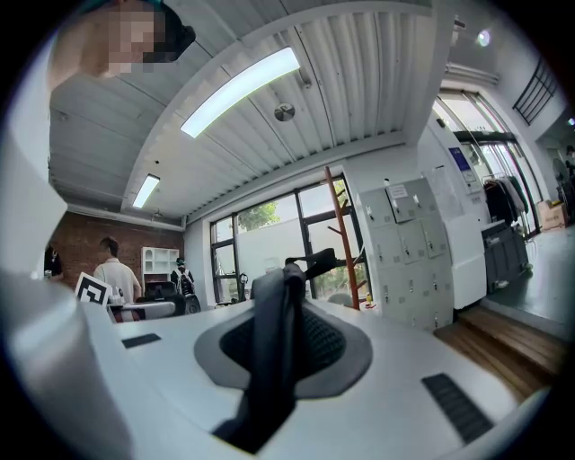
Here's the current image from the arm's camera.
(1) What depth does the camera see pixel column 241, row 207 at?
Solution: 306.9 cm
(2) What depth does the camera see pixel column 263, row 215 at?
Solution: 291.8 cm
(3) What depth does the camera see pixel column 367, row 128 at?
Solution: 168.8 cm
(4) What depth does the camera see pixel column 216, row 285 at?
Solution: 318.5 cm
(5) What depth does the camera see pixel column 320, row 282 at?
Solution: 223.5 cm
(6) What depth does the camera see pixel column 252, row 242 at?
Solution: 290.6 cm
